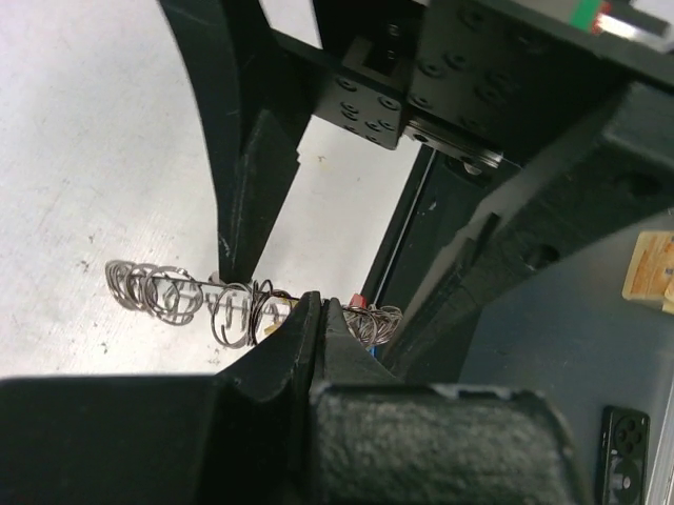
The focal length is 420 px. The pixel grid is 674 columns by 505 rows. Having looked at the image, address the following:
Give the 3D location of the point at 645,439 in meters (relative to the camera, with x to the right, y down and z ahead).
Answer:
(0.443, 0.260, 0.584)

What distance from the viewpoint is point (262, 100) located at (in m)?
0.130

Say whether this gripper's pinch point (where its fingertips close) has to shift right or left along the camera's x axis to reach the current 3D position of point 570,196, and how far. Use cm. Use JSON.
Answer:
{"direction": "right", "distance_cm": 5.4}

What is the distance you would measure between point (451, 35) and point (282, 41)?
61 millimetres

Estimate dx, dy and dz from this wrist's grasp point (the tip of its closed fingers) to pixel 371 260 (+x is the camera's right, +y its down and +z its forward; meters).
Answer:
(0.047, -0.013, 0.332)

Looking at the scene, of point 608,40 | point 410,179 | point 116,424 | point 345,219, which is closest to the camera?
point 116,424

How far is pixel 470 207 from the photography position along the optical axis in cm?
53.2

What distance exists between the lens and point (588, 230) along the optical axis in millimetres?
93

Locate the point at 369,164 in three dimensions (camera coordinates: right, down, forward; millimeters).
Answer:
(41, -110, 490)

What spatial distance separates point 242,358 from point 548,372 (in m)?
0.575

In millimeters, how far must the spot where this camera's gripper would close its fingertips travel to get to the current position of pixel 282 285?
300

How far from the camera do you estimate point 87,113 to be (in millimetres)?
395

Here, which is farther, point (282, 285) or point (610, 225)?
point (282, 285)

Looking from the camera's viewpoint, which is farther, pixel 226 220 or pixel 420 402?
pixel 226 220

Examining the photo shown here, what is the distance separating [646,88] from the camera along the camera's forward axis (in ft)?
0.241

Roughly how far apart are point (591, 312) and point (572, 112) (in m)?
0.600

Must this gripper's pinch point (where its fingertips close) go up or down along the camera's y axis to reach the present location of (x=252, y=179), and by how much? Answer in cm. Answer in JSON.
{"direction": "up", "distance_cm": 4.4}

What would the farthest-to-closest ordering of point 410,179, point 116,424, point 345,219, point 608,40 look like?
point 410,179, point 345,219, point 608,40, point 116,424

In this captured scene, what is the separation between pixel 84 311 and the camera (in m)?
0.382

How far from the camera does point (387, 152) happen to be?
49.9 cm

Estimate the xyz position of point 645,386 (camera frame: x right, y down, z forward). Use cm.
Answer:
(46.6, 19.5, 61.5)

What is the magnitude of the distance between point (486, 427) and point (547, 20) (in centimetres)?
7.7

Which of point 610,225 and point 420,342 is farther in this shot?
point 420,342

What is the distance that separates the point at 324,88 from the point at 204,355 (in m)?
0.337

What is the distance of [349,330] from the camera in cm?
10.7

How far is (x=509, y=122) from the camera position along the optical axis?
10.9 centimetres

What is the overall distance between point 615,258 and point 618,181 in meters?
0.647
